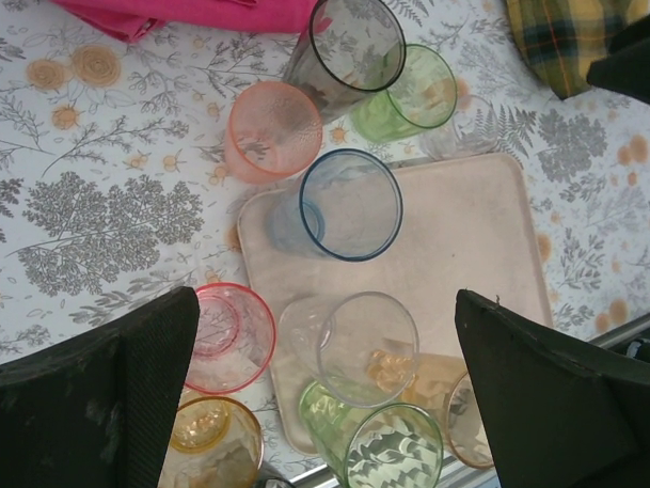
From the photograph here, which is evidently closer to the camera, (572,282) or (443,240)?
(443,240)

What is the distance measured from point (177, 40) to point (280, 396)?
1.193ft

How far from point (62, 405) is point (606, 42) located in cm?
74.1

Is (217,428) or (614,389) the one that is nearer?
(614,389)

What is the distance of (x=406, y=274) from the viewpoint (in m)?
0.479

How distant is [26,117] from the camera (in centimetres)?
35.0

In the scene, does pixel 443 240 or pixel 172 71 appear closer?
pixel 172 71

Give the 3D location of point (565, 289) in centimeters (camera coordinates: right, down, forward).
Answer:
(33.5, 6.4, 58.1)

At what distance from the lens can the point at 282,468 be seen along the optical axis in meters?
0.413

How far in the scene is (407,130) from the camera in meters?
0.409

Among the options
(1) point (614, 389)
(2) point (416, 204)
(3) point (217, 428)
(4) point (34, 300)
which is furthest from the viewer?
(2) point (416, 204)

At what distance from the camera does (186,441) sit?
0.376 m

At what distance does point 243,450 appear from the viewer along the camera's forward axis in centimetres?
35.1

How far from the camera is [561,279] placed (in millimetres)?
580

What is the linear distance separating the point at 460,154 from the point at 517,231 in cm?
12.9

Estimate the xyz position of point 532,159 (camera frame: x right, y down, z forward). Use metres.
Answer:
(0.285, -0.116, 0.574)

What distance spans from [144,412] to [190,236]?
30.5 cm

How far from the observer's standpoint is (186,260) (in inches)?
15.44

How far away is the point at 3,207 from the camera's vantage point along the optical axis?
13.38 inches

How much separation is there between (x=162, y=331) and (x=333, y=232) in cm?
29.8

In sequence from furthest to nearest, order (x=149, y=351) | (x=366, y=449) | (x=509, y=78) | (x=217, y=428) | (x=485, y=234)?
(x=509, y=78), (x=485, y=234), (x=217, y=428), (x=366, y=449), (x=149, y=351)

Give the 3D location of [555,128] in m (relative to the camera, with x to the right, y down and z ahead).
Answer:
(0.330, -0.165, 0.597)
